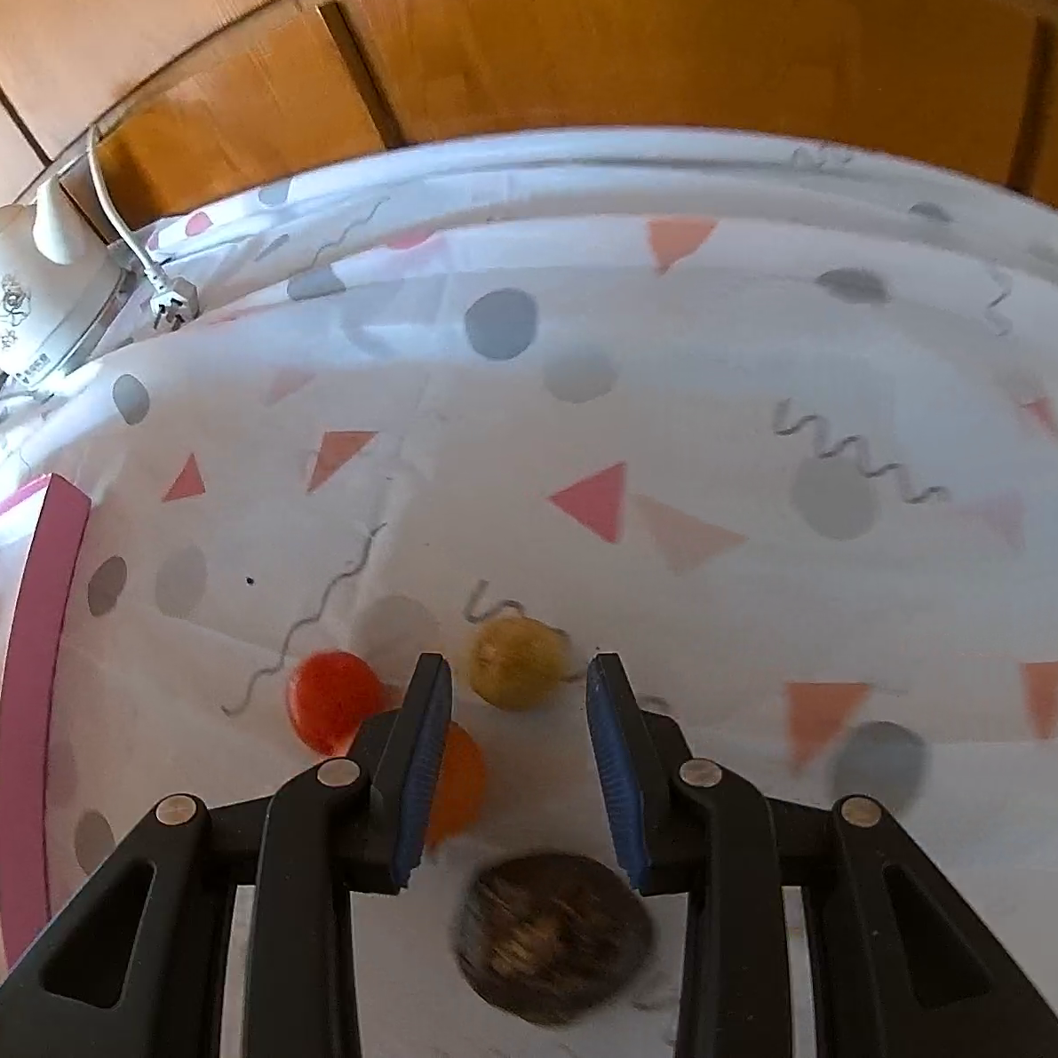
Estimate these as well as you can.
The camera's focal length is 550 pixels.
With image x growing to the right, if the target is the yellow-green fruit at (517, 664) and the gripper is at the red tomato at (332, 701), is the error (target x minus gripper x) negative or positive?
positive
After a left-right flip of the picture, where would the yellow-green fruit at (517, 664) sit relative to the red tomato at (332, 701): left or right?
left
